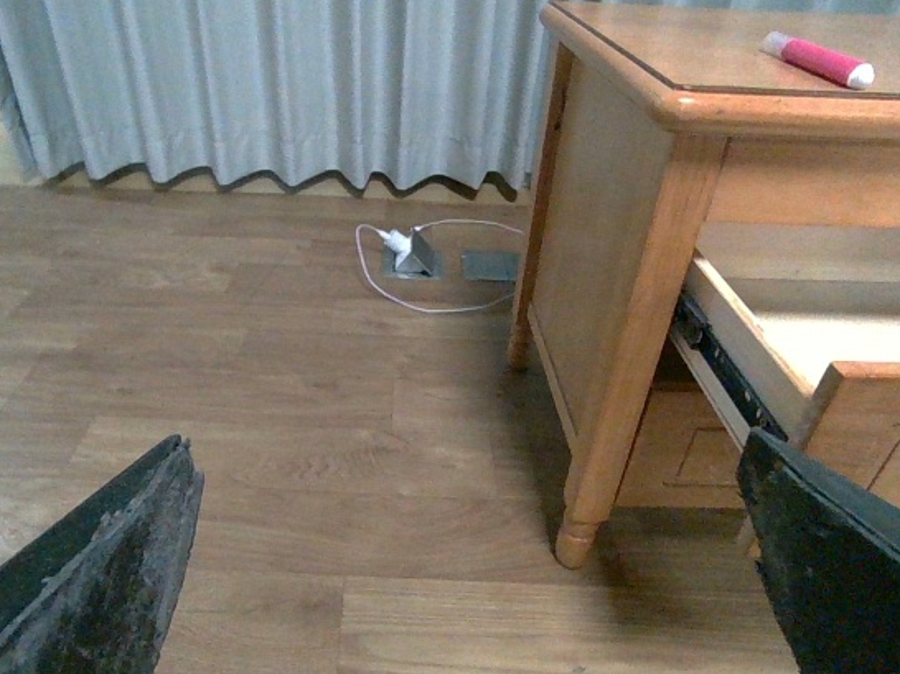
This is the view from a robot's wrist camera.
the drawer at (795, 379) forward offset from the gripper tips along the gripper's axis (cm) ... 22.9
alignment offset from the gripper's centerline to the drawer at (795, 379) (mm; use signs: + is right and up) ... (+218, -140)
